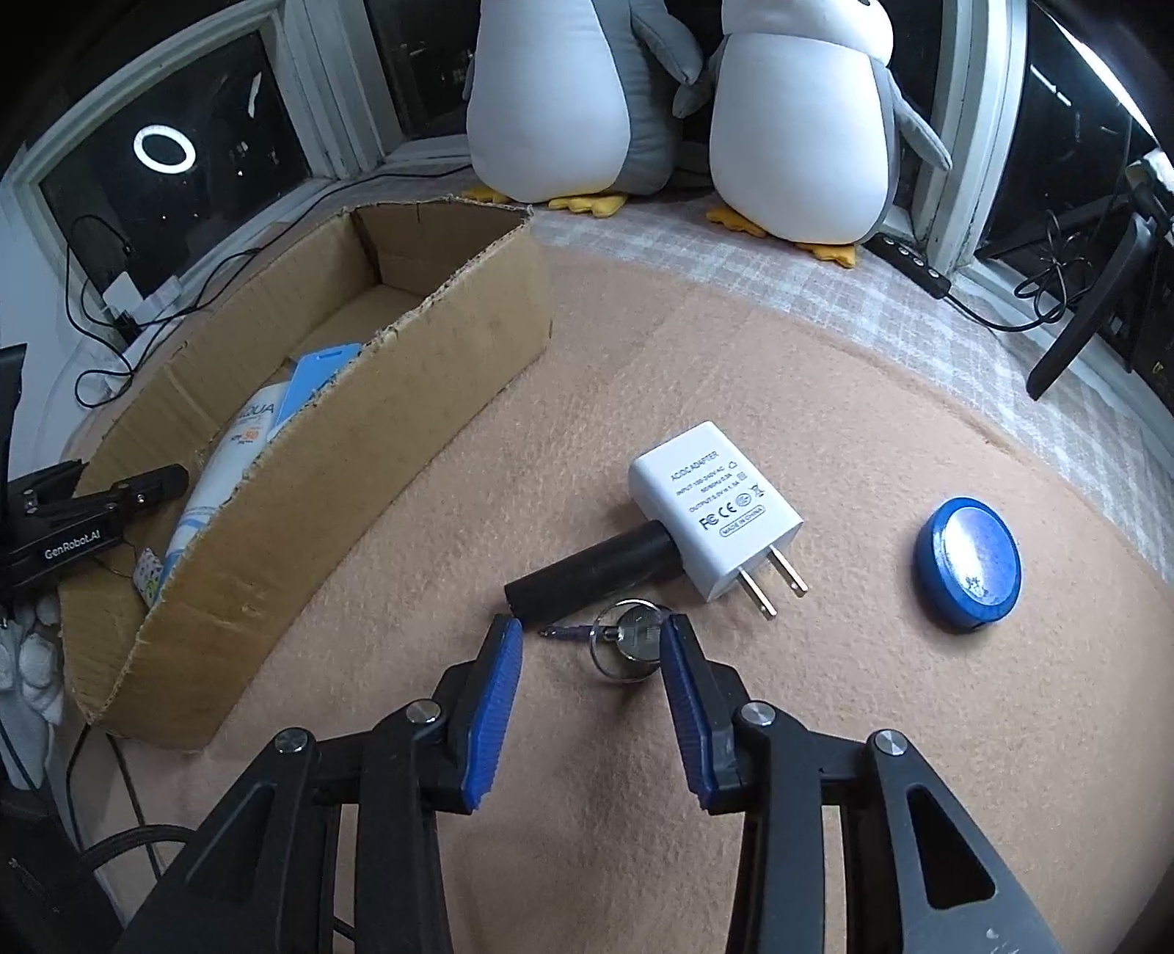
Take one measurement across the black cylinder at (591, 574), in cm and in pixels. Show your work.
True size ≈ 1.6 cm
Endpoints: (581, 550), (603, 599)
Size in pixels = √((603 − 581)² + (599 − 550)²) = 54 px
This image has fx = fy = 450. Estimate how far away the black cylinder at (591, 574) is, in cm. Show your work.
Distance = focal length × true size ÷ size in pixels = 450 × 1.6 ÷ 54 = 13.3 cm
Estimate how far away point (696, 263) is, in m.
0.230
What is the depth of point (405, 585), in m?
0.150
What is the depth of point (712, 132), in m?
0.203
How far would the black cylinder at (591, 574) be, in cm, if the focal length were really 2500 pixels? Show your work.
Distance = focal length × true size ÷ size in pixels = 2500 × 1.6 ÷ 54 = 74.1 cm
